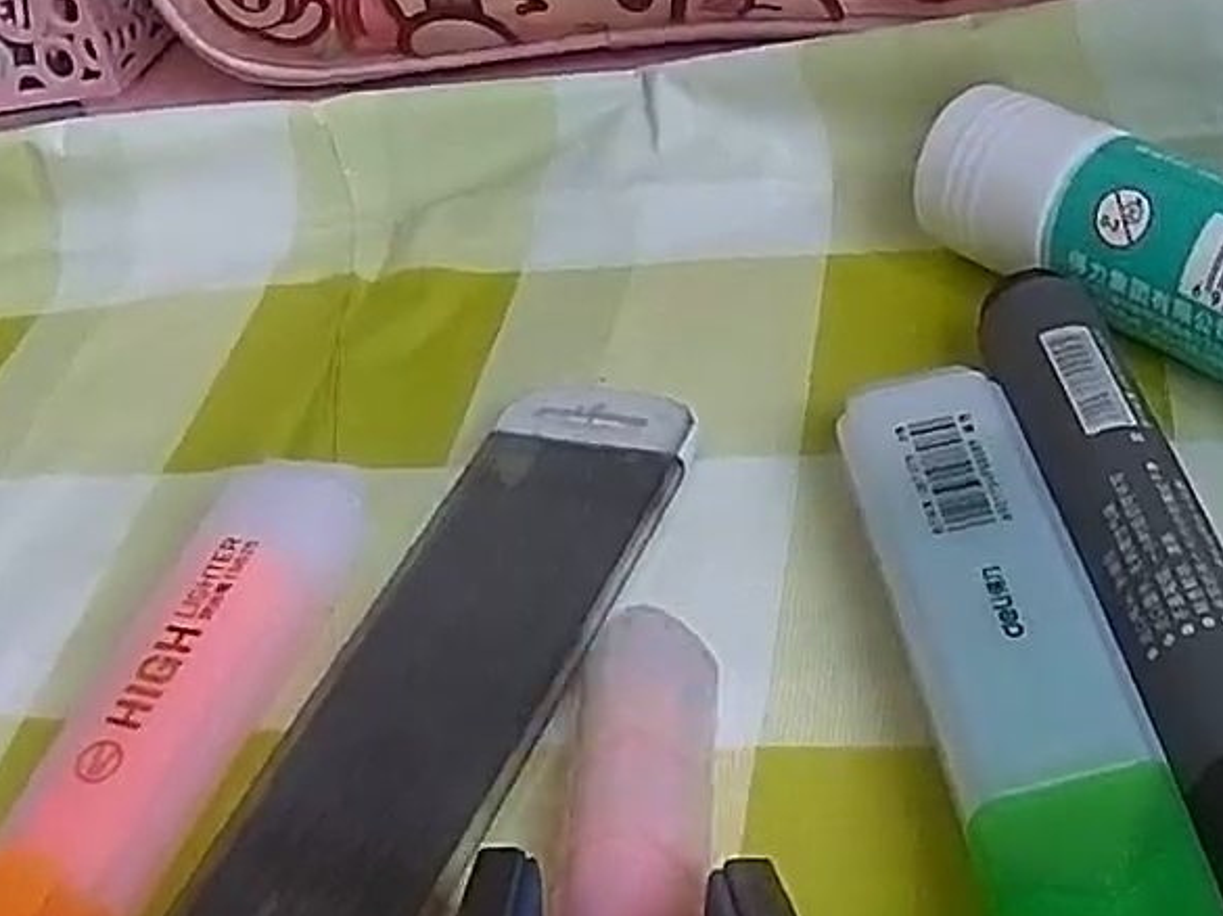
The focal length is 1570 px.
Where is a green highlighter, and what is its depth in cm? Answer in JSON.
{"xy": [1092, 866], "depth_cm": 15.4}
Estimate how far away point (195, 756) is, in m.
0.197
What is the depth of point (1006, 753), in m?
0.168
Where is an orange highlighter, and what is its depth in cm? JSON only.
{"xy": [47, 912], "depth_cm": 17.9}
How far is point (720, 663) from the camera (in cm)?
20.7
